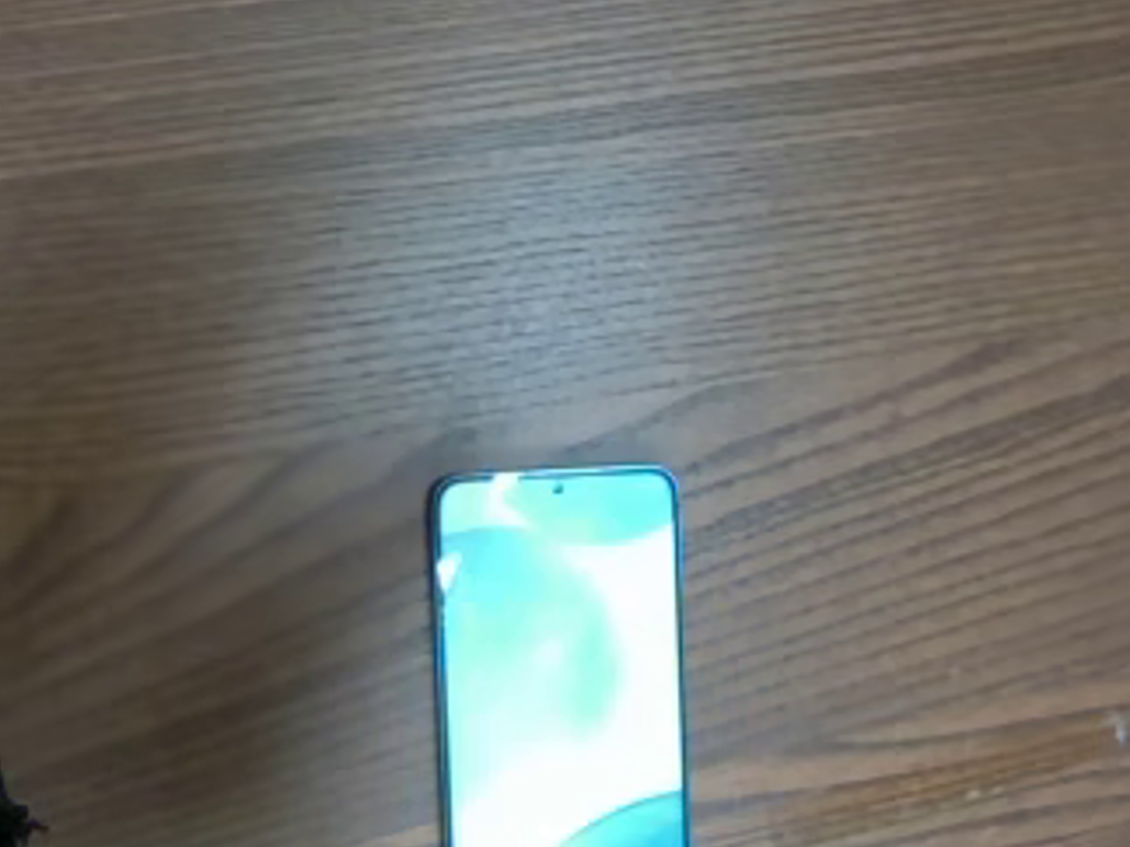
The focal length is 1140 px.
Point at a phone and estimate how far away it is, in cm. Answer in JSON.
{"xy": [554, 544], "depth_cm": 34.2}
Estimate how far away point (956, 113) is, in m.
0.377
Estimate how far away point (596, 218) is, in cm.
35.4
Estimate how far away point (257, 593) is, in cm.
33.5
